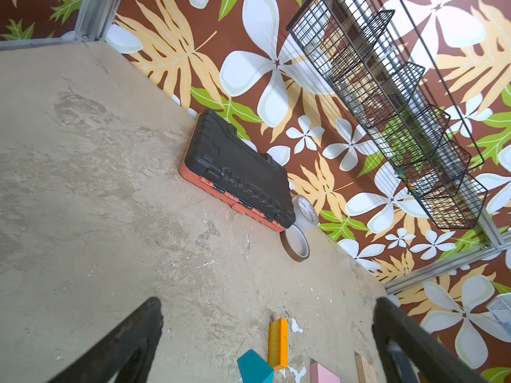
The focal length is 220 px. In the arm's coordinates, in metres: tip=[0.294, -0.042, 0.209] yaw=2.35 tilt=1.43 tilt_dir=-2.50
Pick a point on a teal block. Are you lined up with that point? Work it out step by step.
Teal block: at (257, 371)
Spot straight below the gripper: below the picture
Offset right in the picture ≈ 0.158 m
Offset up in the picture ≈ 0.039 m
Picture right, in the arm's axes = (cos(yaw), sin(yaw)) = (cos(2.35), sin(2.35)) = (-0.703, 0.711)
Picture up, in the arm's axes = (-sin(yaw), cos(yaw)) = (-0.711, -0.703)
Move = offset right × picture right + offset up × picture up = 0.158 × (-0.703, 0.711) + 0.039 × (-0.711, -0.703) = (-0.139, 0.085) m
Target = tip + move = (0.294, -0.042) + (-0.139, 0.085) = (0.155, 0.043) m
Distance to move = √((-0.139)² + 0.085²) = 0.163 m
Lined up (within 0.02 m)? 0.163 ≥ 0.02, so no
